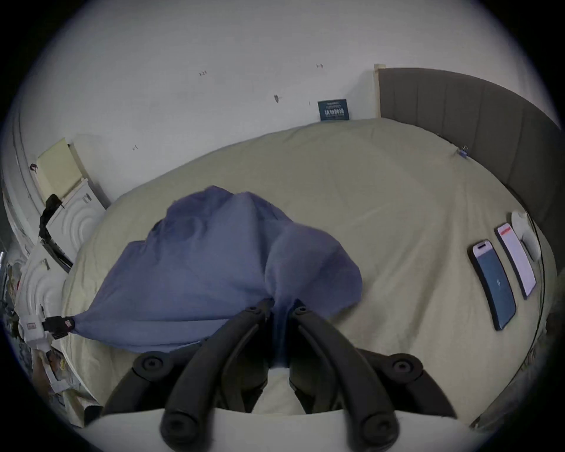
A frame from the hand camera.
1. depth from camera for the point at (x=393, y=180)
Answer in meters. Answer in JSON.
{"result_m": 0.287}
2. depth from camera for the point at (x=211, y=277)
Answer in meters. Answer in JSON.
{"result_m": 0.182}
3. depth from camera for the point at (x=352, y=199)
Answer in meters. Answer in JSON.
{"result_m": 0.279}
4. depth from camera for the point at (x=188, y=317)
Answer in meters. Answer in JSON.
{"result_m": 0.173}
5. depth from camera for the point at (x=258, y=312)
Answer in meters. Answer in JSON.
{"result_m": 0.084}
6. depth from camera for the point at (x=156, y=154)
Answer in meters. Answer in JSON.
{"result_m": 0.819}
